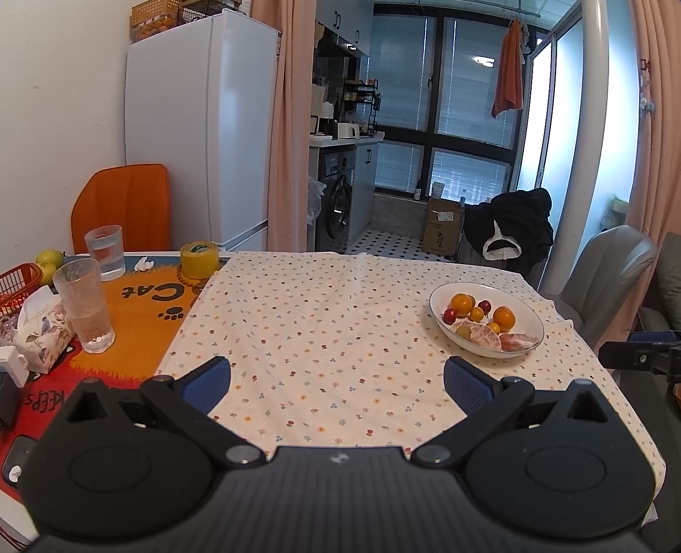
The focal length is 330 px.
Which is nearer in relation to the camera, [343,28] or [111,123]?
[111,123]

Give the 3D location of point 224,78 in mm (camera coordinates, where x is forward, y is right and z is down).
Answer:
(885, -385, -661)

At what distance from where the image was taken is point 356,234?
2835 millimetres

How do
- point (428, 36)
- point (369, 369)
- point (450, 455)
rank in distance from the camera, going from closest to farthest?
point (450, 455) < point (369, 369) < point (428, 36)

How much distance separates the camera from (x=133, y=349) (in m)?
0.402

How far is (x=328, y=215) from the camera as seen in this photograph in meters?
2.033

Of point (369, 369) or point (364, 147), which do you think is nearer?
point (369, 369)

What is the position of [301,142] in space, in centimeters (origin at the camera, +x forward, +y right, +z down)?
(136.9, -17.3, -60.2)

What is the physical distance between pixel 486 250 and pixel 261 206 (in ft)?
3.325

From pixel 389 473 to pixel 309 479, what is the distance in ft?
0.050

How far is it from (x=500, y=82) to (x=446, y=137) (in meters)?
0.870

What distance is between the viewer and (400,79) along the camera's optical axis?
2647 mm

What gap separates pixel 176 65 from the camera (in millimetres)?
872

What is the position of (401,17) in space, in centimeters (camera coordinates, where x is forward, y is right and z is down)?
(234.4, 59.0, -248.9)

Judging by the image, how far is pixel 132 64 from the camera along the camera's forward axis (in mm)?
905

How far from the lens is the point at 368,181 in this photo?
2771 mm

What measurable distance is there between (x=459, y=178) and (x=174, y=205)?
254.2cm

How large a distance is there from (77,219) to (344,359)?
1.194m

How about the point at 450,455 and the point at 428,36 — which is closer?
the point at 450,455

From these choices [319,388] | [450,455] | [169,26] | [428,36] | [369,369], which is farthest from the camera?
[428,36]

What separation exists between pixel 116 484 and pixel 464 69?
3.219 metres

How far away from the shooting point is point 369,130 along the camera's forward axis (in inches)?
108.31

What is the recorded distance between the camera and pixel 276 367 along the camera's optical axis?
41.1 cm
